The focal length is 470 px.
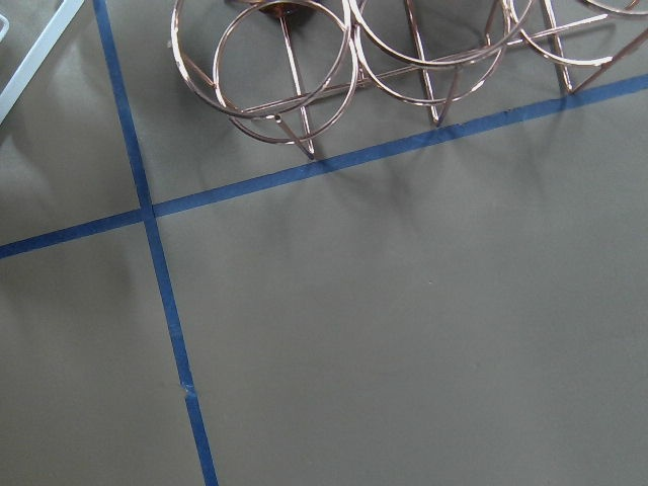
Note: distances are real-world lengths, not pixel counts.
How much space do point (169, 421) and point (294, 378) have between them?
102 mm

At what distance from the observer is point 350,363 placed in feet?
1.099

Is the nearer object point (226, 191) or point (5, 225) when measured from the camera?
point (226, 191)

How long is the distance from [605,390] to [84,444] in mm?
380

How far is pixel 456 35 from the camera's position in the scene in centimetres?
32.2

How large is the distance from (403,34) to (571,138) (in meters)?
0.134

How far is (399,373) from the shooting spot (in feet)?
1.085

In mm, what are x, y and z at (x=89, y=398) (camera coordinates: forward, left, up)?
(361, 180, -117)

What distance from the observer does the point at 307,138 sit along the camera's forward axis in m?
0.277

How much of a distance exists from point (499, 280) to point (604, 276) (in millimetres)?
68

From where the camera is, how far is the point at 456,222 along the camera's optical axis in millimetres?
324

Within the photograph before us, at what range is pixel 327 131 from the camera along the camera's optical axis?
0.334 m

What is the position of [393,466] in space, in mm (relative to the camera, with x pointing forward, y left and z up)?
(332, -49, -156)

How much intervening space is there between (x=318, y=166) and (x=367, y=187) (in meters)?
0.038

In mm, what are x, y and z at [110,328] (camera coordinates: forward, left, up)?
(358, 162, -63)

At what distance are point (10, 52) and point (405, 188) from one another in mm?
323

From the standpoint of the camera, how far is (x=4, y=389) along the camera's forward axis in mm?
370

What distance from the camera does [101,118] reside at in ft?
1.170

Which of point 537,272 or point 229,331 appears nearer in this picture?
point 537,272

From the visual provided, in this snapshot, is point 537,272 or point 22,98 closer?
point 537,272

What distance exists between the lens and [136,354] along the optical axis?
1.166 feet
